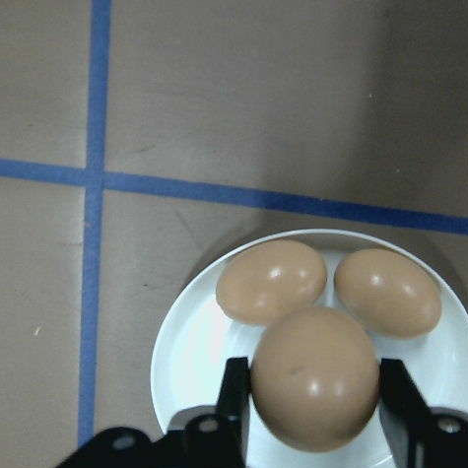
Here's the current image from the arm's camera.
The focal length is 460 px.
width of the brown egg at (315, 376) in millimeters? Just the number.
37

